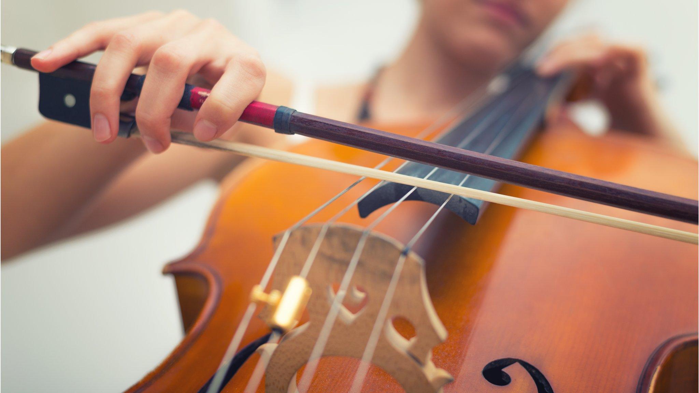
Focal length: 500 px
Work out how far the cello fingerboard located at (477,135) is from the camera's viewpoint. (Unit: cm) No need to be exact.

43

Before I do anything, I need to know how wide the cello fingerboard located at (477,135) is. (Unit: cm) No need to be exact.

7

